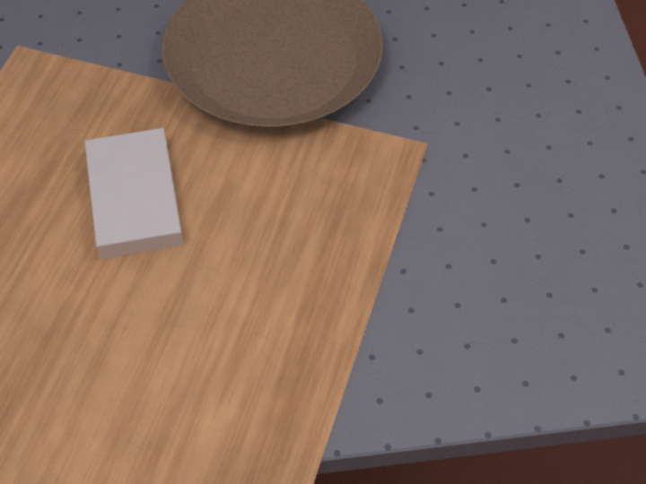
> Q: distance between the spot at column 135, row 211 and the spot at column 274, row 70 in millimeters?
214
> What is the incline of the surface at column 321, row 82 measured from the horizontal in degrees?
0
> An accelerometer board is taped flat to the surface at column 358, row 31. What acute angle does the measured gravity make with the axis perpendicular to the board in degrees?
35
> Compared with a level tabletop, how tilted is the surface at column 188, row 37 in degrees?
35
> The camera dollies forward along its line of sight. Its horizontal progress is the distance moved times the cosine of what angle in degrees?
55
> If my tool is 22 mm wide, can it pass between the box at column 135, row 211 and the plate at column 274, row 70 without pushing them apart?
yes
